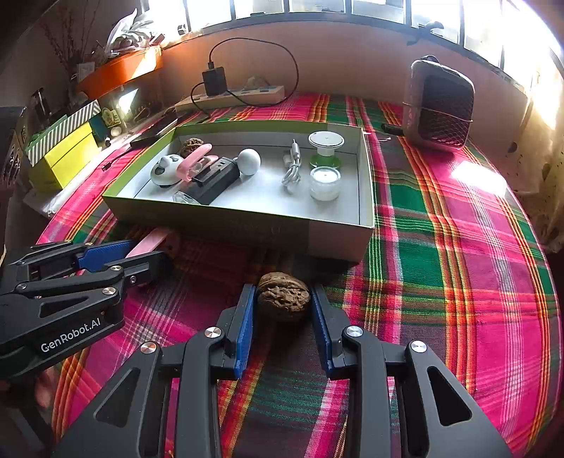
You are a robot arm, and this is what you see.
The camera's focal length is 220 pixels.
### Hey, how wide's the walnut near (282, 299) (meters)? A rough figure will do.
0.03 meters

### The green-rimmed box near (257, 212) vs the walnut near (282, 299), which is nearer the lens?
The walnut

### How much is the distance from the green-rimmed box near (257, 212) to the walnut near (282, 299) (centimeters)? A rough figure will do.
5 centimeters

